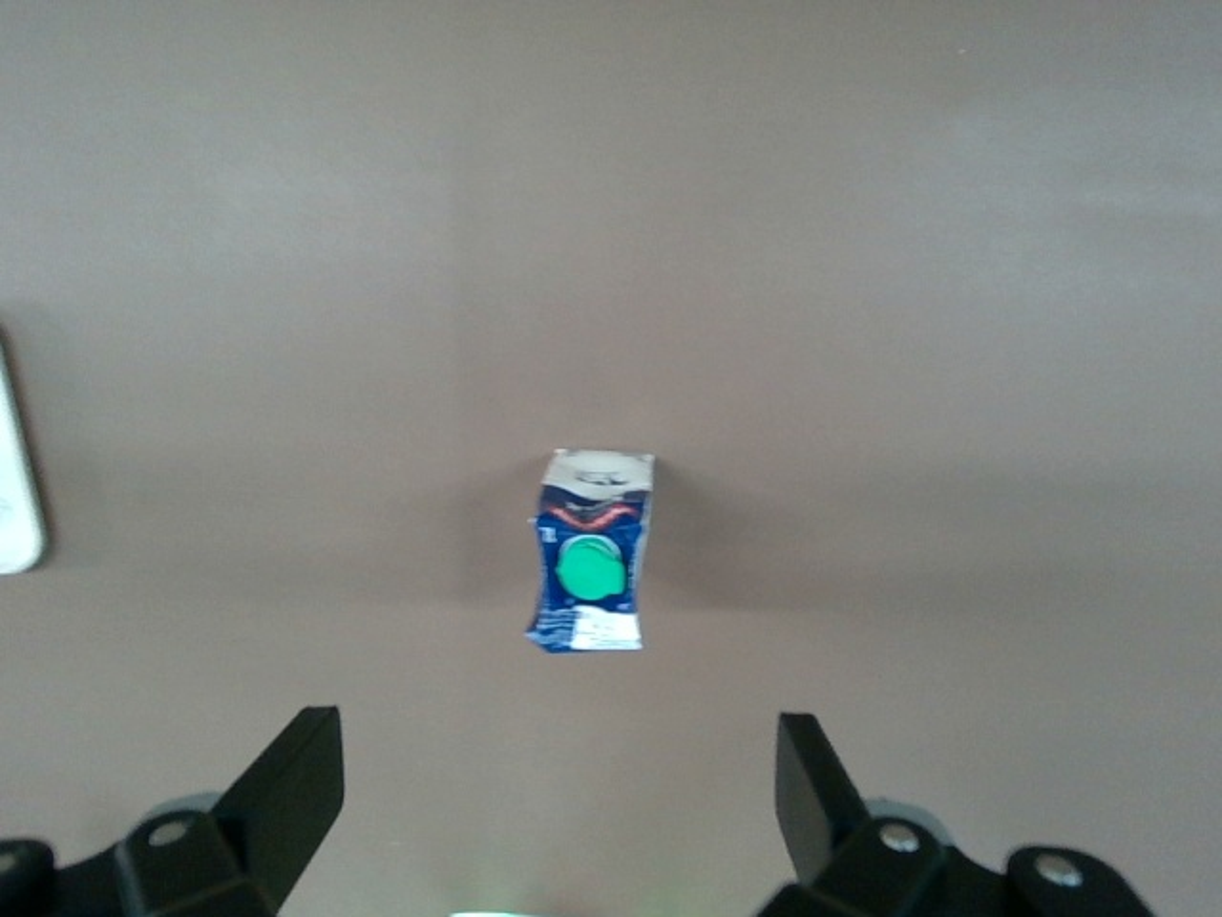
The round green cap is at a depth of 41 cm.
To fit around the round green cap, the fingers should spread 4 cm.
